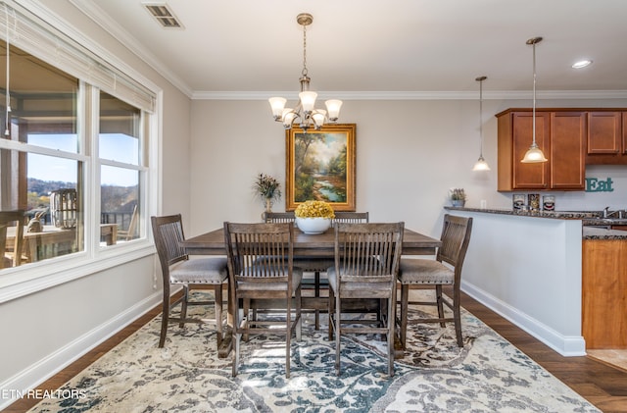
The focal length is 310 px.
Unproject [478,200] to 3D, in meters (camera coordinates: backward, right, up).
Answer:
(-4.38, 2.35, 0.08)

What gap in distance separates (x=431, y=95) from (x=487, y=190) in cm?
156

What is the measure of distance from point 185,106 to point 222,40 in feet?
5.15

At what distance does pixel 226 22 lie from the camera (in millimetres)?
2604

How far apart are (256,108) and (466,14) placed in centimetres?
279

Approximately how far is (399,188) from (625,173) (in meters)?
3.16

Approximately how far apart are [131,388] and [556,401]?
252 centimetres

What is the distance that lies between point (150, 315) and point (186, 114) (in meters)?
2.62

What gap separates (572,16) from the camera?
250 cm

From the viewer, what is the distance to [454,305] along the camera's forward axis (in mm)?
2395

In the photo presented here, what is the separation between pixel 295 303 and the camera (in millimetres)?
2393

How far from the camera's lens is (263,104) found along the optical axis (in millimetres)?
4367

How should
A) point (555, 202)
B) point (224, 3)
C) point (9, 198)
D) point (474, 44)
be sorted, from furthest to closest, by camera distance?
point (555, 202)
point (474, 44)
point (224, 3)
point (9, 198)

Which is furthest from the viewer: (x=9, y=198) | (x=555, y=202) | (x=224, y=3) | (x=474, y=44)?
(x=555, y=202)

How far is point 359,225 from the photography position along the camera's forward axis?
1949mm

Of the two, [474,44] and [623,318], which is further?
[474,44]

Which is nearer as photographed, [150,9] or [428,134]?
[150,9]

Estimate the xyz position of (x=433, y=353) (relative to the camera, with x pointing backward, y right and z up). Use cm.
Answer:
(-232, 90, -110)

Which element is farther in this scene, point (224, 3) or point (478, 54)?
point (478, 54)

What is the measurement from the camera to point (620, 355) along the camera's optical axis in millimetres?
2277

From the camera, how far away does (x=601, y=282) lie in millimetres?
2350

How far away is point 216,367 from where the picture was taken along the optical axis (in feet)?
7.07

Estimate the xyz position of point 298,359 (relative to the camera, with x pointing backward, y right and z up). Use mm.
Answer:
(-2219, -109, -1101)
